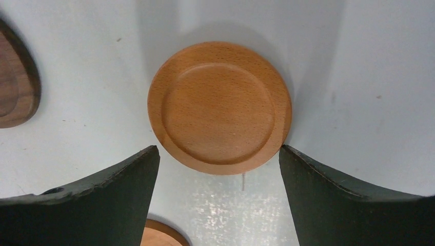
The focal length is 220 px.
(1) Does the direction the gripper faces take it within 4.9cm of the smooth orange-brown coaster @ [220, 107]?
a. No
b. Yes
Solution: b.
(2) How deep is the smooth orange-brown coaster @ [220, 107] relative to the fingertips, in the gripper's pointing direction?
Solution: 1.0cm
